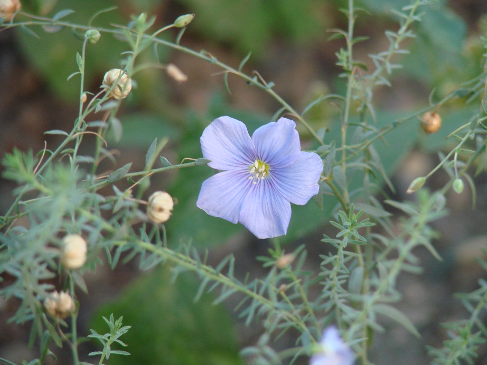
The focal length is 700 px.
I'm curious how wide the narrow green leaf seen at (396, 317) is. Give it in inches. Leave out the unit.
0.1
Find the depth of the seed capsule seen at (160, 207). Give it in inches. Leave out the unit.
5.8
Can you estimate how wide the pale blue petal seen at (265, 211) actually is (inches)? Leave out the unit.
0.5
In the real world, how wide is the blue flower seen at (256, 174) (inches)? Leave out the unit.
1.2
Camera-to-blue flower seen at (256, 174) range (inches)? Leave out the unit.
7.9
